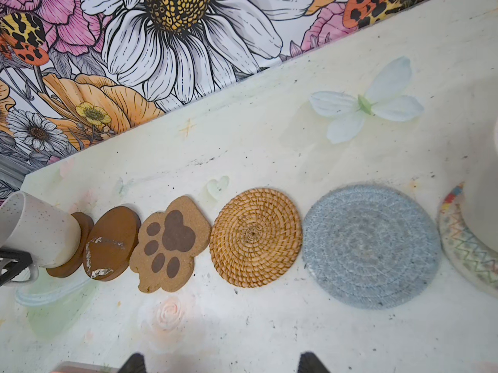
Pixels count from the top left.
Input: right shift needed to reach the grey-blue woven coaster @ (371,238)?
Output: yes
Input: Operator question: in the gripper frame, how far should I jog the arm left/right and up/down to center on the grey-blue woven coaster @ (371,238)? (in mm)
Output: right 133 mm, down 28 mm
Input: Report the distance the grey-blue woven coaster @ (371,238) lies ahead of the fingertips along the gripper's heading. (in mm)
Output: approximately 131 mm
